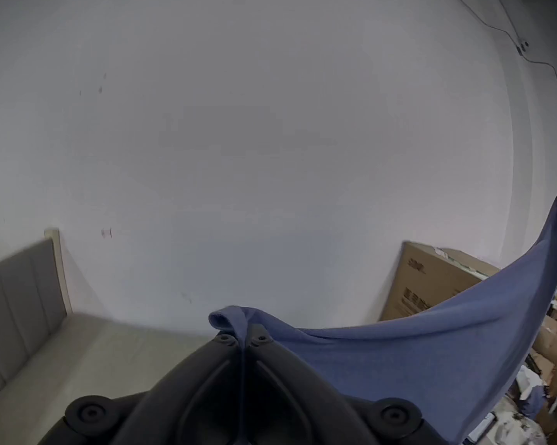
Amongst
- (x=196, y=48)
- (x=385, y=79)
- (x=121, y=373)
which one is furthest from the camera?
(x=385, y=79)

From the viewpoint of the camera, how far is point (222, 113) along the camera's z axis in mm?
678

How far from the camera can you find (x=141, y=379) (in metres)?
0.487

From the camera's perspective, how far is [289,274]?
0.844 meters

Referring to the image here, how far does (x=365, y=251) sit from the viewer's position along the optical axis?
2.950 ft

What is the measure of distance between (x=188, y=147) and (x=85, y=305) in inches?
33.62

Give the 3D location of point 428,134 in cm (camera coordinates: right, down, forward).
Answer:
(73.3, -42.0, 85.8)

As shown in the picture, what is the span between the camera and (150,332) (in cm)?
72.4

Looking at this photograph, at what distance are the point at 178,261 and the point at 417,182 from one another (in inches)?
42.43

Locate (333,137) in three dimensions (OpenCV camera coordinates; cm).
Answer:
(21.1, -31.5, 77.4)

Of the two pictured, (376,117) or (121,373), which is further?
(376,117)

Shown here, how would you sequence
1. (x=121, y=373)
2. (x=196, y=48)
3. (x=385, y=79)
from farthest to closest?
(x=385, y=79) → (x=196, y=48) → (x=121, y=373)

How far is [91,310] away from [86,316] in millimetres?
42

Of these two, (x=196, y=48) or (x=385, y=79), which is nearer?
(x=196, y=48)

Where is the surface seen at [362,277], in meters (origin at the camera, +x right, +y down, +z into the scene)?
(0.379, 0.240, 0.924)

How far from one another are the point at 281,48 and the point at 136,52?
1.816 feet

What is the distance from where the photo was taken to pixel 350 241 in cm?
87.3

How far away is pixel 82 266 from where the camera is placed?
2.148 ft

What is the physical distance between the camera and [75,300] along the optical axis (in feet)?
2.180

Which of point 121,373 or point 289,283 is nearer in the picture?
point 121,373

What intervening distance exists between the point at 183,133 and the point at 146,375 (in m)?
0.835

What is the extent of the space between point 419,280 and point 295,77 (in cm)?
95.0

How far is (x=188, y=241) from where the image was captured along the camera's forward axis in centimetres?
73.8
